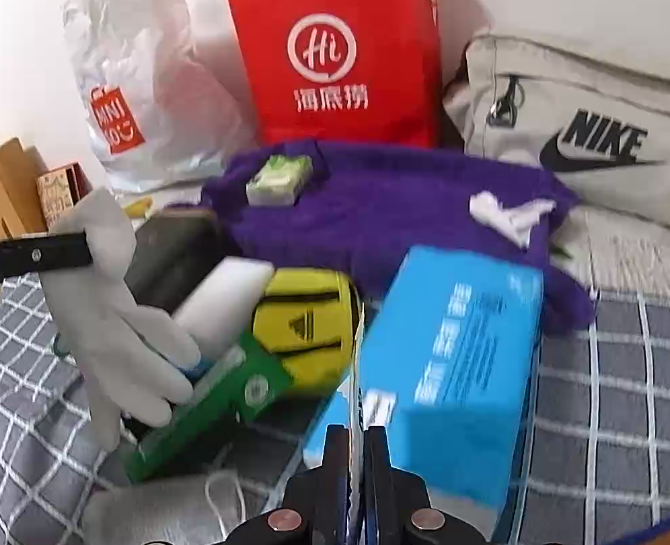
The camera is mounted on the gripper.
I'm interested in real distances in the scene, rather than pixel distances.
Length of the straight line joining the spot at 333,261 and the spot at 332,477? 234 millimeters
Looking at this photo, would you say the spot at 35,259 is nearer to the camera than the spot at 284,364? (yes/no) yes
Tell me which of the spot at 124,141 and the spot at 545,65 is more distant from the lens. the spot at 124,141
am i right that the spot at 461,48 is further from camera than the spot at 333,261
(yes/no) yes
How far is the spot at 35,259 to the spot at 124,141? 397 millimeters
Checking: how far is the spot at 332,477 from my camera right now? 88 millimeters
